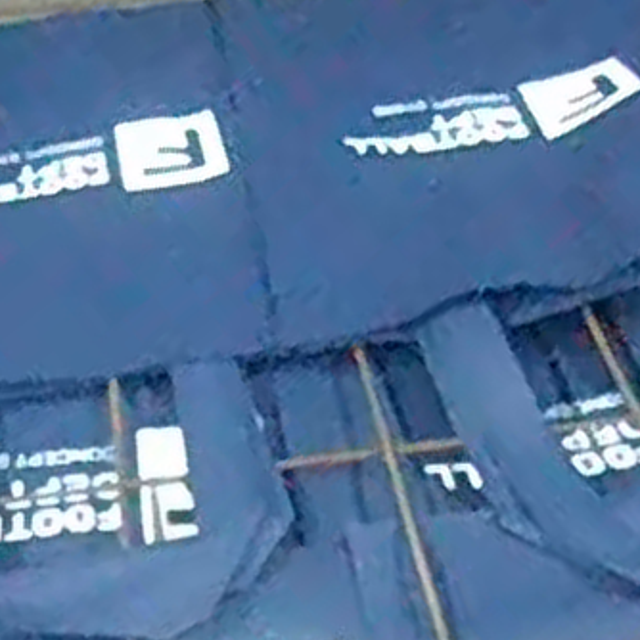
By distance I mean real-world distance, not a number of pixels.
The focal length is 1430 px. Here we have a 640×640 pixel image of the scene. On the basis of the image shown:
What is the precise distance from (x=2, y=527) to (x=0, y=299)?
13.6 cm

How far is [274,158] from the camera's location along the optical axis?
71.0cm

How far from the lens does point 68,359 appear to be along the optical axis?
592mm

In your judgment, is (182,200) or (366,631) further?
(182,200)

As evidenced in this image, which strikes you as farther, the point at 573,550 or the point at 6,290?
the point at 6,290

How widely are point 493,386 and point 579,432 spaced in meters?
0.038

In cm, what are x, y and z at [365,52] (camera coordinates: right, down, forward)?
(2.5, -14.7, 79.0)

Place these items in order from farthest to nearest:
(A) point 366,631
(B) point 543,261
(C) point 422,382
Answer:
(B) point 543,261
(C) point 422,382
(A) point 366,631

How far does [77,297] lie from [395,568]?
0.668 feet

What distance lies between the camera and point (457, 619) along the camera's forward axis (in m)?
0.492

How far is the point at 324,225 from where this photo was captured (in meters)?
0.665

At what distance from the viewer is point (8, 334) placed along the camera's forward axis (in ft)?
1.993

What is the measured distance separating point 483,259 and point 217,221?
0.124m

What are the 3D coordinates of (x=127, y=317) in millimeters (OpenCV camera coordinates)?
(-83, -1, 611)

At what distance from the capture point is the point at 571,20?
0.792 m

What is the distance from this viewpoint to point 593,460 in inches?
22.09

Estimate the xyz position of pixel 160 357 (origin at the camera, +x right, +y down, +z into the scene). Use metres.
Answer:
(-0.066, 0.015, 0.589)

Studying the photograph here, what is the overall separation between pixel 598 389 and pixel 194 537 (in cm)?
18.1

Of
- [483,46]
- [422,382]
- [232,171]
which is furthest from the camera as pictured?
[483,46]

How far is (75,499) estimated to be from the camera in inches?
21.33

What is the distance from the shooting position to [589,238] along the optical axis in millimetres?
641

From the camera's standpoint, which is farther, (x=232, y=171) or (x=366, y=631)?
(x=232, y=171)

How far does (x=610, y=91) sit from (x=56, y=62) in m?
0.298
